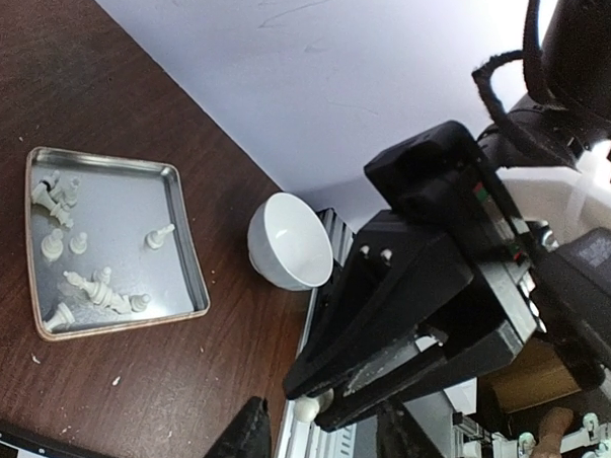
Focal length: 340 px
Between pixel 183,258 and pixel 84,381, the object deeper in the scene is pixel 183,258.
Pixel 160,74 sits 41.9 centimeters from the camera.
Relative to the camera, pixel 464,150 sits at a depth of 9.3 centimeters.
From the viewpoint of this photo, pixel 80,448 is 17.5 centimeters away.
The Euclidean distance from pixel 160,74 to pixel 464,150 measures 45.6 centimeters.
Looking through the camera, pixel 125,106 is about 35.1 centimeters away.
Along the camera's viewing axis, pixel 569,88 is 9.4 centimeters out.
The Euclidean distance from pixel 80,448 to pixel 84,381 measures 5.3 centimeters.
